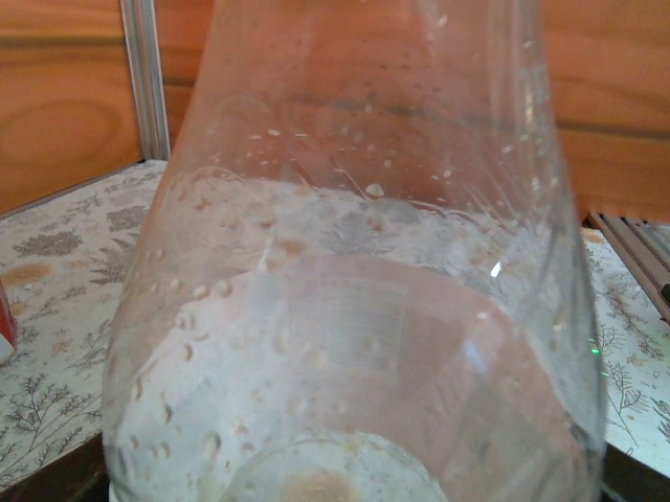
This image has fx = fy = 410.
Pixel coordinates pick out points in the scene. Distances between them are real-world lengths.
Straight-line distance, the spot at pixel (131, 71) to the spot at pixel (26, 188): 26.1 centimeters.
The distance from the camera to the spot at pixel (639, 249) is 50.5 centimeters.
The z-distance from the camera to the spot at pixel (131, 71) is 67.1 centimeters.
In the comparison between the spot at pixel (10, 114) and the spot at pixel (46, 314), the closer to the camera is the spot at pixel (46, 314).
